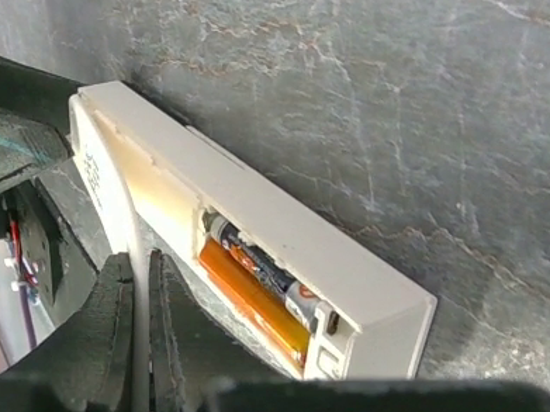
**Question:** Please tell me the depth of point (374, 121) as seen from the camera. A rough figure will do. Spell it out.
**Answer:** five inches

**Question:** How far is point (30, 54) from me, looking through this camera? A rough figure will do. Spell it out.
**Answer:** thirteen inches

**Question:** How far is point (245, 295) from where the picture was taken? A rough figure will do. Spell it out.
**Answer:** six inches

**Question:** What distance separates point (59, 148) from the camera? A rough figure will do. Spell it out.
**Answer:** eight inches

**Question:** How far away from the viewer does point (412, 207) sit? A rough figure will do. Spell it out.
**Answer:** five inches

